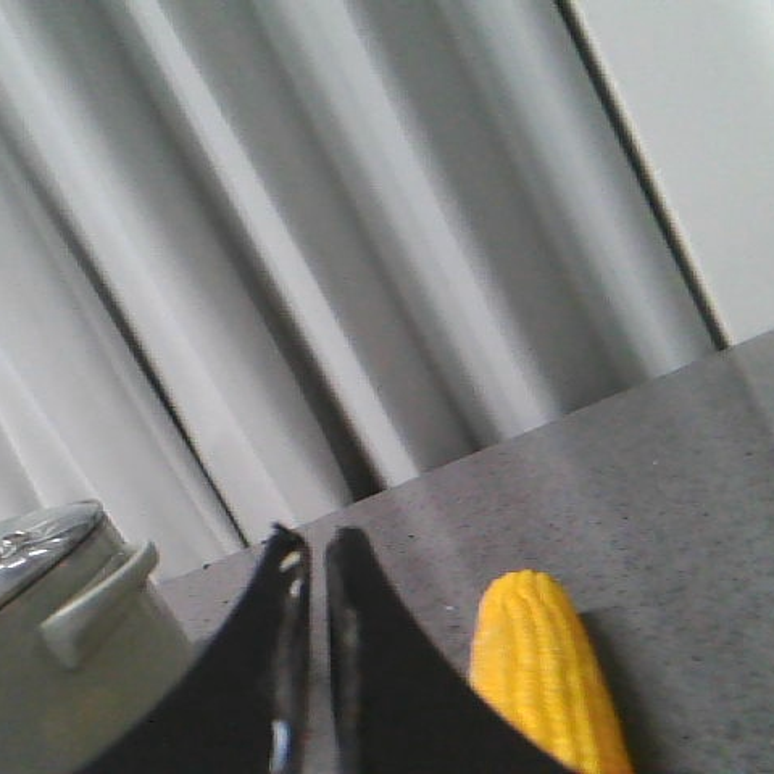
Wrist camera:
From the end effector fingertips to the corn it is 19.3 centimeters.
